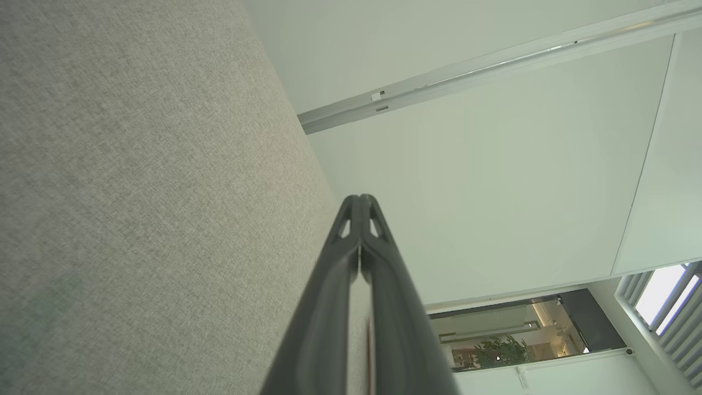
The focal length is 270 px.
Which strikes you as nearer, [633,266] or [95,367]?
[95,367]

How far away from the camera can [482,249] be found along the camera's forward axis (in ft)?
3.416

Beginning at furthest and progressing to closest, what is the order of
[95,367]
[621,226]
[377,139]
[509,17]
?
[621,226] > [377,139] > [509,17] > [95,367]

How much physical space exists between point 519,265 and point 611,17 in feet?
2.858

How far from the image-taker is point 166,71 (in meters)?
0.189

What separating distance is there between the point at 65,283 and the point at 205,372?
103 millimetres

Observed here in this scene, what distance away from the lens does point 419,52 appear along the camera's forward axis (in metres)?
0.650

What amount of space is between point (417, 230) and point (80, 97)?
968mm

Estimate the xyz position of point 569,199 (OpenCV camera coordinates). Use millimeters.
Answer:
(728, 46, 895)

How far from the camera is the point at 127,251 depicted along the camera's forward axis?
142 mm

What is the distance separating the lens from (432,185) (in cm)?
88.2

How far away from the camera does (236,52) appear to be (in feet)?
0.939

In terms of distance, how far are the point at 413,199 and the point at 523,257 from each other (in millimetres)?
545

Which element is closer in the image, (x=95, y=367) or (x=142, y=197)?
(x=95, y=367)

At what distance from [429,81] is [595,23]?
39.2 centimetres

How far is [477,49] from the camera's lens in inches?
25.23

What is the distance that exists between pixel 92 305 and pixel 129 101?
115 millimetres

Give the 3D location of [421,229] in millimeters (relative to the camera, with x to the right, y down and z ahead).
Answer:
(252, 158, 994)

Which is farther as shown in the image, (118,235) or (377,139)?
(377,139)

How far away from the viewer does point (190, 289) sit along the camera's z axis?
17.2 cm

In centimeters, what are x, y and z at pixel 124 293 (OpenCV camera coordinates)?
(-12.1, 5.7, 13.6)

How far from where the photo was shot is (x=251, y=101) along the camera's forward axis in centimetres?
29.1

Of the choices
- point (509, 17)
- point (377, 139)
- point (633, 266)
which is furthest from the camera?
point (633, 266)
